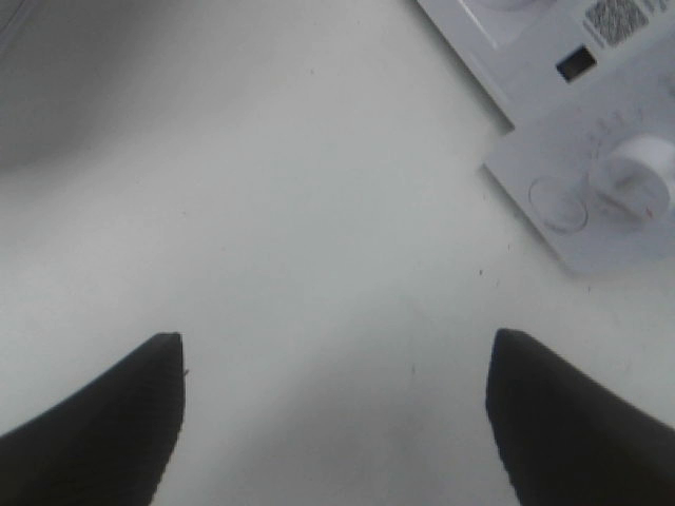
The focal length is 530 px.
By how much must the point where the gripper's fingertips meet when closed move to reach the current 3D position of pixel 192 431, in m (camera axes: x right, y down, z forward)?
(-0.071, 0.066, 0.138)

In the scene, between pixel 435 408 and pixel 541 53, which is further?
pixel 435 408

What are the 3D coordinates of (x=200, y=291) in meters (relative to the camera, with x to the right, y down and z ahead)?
(-0.072, 0.031, 0.277)

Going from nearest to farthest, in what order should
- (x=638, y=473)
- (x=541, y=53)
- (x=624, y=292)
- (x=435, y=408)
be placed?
(x=638, y=473) < (x=541, y=53) < (x=435, y=408) < (x=624, y=292)

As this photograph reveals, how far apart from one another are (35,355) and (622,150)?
282 millimetres

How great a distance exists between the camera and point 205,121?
303 millimetres

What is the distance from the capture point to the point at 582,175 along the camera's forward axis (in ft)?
0.87

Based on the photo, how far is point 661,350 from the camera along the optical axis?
1.112ft

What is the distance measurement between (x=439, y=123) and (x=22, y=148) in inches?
9.36

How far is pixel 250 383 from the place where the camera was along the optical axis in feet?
0.89

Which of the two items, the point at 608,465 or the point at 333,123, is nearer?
the point at 608,465

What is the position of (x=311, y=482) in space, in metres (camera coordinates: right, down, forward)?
(-0.013, 0.126, 0.266)

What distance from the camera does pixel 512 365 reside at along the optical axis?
0.11 metres

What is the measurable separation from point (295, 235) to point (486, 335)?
0.13 meters

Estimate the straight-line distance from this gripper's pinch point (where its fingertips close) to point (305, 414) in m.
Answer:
0.17

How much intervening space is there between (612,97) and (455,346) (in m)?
0.15

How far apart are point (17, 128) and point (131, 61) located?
0.229ft

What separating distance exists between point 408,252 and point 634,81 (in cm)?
14.3

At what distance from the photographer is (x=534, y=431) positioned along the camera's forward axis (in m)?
0.10

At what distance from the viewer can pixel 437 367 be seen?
297mm

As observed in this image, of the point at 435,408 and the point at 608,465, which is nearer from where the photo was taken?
the point at 608,465

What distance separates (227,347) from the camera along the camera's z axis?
0.892 ft

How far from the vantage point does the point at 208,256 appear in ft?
0.93

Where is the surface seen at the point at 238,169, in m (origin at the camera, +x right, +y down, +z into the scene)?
(-0.056, -0.036, 0.299)

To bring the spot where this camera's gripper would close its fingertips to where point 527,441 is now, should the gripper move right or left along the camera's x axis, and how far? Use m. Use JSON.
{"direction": "right", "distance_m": 0.036}

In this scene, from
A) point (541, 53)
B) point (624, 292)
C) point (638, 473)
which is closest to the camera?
point (638, 473)

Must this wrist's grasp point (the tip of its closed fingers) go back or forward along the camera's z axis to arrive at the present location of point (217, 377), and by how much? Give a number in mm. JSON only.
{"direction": "forward", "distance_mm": 147}
